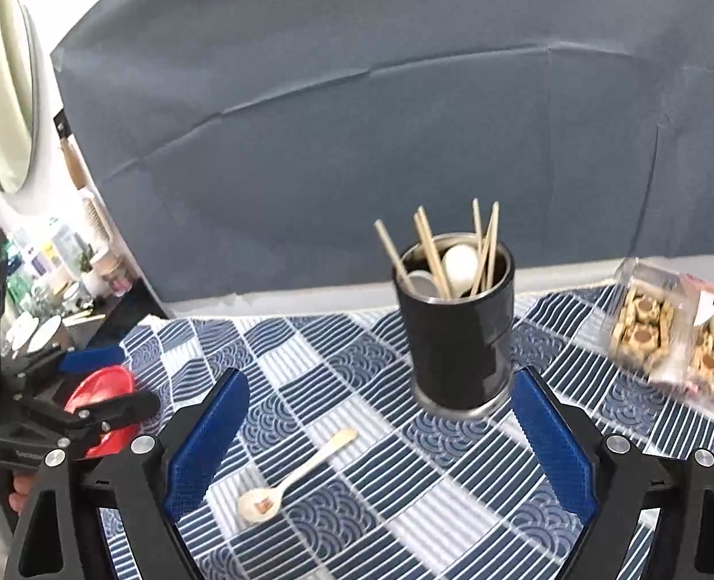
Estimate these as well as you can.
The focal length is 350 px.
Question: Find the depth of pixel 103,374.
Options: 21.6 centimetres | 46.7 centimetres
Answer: 46.7 centimetres

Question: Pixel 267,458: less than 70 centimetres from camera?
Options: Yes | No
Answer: Yes

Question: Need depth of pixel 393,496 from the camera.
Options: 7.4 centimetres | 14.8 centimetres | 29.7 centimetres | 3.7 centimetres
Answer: 29.7 centimetres

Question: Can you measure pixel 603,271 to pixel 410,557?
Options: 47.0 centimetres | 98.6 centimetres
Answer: 47.0 centimetres

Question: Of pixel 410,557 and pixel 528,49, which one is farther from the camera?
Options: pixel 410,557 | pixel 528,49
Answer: pixel 528,49

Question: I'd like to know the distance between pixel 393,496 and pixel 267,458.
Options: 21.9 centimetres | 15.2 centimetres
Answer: 15.2 centimetres

